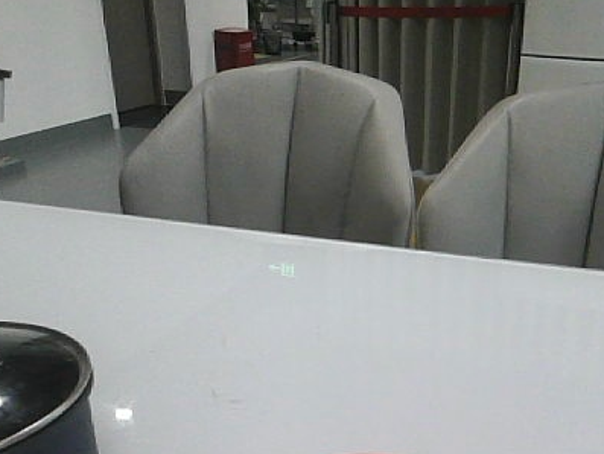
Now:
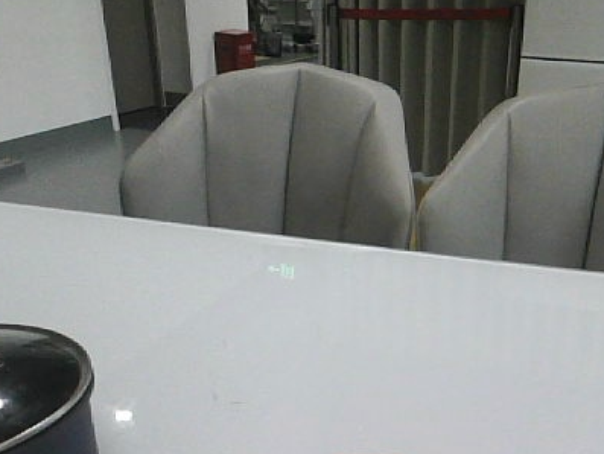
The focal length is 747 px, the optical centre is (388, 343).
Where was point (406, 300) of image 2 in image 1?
[406, 299]
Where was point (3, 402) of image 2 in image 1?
[2, 401]
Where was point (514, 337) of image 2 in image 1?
[515, 335]
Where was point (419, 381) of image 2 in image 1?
[419, 379]
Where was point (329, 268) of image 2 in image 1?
[329, 267]
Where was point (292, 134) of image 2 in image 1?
[292, 132]
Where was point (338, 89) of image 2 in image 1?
[338, 87]
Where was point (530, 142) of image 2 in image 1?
[530, 140]
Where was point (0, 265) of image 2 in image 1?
[0, 264]
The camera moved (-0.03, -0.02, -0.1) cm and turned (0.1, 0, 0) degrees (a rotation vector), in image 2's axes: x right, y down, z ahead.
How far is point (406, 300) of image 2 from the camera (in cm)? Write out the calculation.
Match in image 1: (406, 299)
Lens distortion: small
With the camera's turn undone = (406, 299) rotated by (-0.1, 0, 0) degrees = (406, 300)
Disparity in x = 406 - 406 = 0 px, too small to triangulate
Depth ≈ 79.6 cm
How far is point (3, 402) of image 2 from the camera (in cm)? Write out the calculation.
Match in image 1: (2, 401)
Lens distortion: small
With the camera's turn undone = (2, 401) rotated by (-0.1, 0, 0) degrees = (2, 402)
Disparity in x = 2 - 3 = -1 px, too small to triangulate
Depth ≈ 41.1 cm
